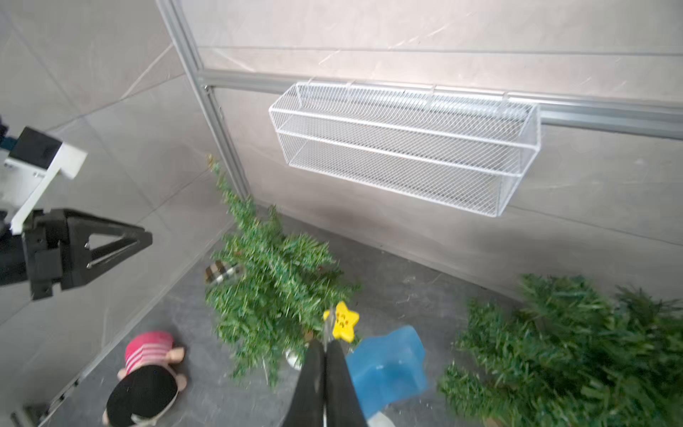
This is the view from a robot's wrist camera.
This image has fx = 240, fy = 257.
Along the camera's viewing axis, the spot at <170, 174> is 68.3 centimetres out.
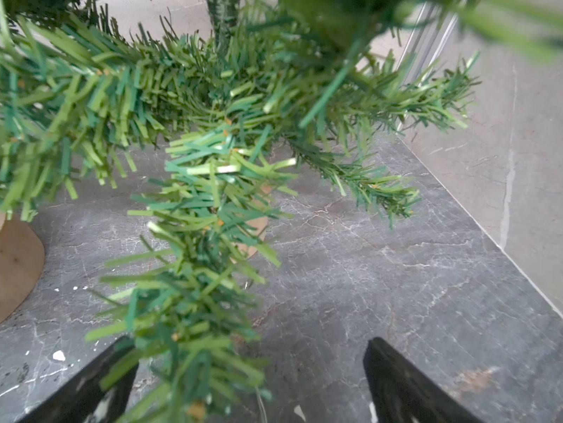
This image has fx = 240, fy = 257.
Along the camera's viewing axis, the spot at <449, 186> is 39.3 centimetres out.
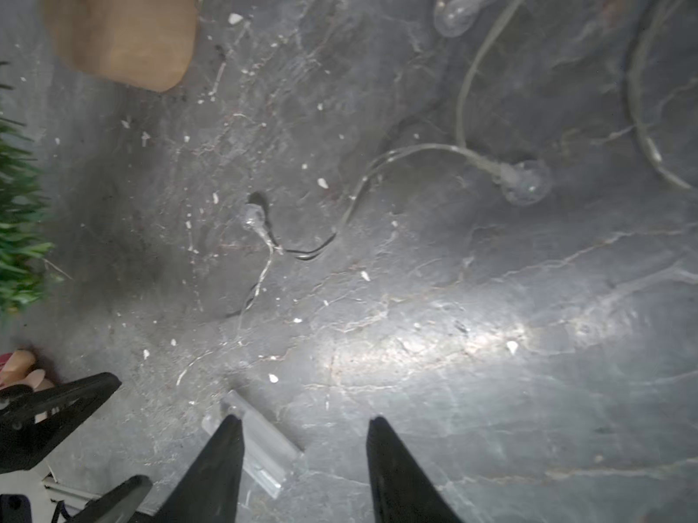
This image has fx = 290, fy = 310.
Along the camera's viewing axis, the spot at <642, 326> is 14.0 centimetres out.
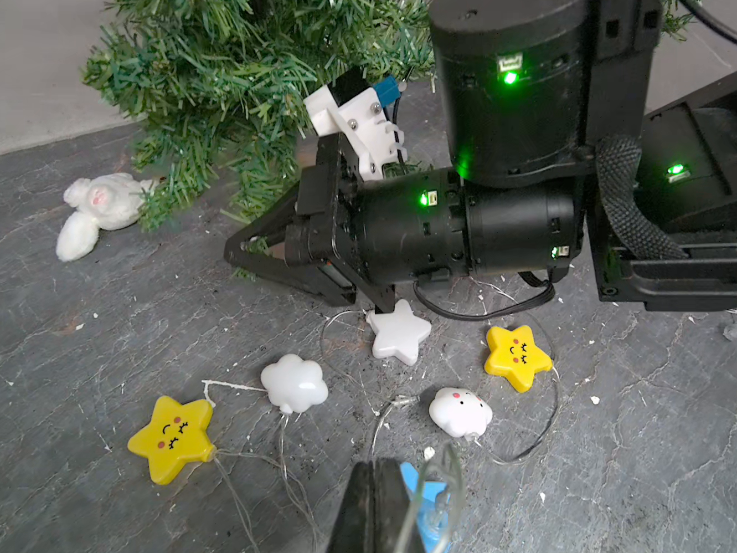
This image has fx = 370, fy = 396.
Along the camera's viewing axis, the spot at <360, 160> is 20.6 centimetres out.
